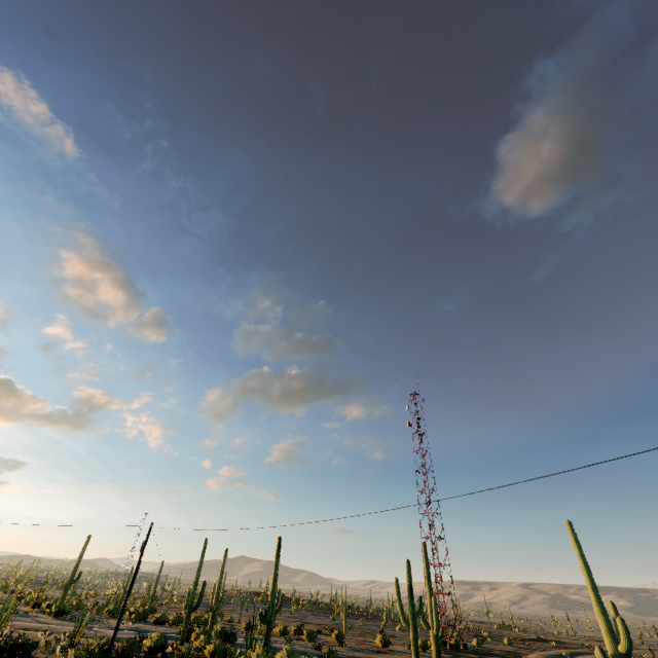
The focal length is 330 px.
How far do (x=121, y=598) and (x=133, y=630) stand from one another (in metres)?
26.4

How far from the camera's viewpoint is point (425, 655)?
53.3 meters

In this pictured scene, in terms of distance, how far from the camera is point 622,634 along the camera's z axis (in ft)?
59.6

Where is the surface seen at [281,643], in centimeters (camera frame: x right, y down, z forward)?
(-679, 4460, 4672)

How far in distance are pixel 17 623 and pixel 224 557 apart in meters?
24.6

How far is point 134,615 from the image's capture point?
5525 cm

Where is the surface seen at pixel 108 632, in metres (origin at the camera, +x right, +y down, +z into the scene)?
(-26.31, 36.24, 39.25)

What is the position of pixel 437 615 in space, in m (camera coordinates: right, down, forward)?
(8.99, 23.74, 27.28)

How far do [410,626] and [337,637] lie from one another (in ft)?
131

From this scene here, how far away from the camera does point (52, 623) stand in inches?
1706

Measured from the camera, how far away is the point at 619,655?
1808 cm

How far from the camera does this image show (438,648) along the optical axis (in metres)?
26.7

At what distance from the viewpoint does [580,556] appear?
21094mm

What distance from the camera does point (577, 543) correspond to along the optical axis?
21.5 m

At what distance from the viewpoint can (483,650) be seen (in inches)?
2709

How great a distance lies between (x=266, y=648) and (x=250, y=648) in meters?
2.42
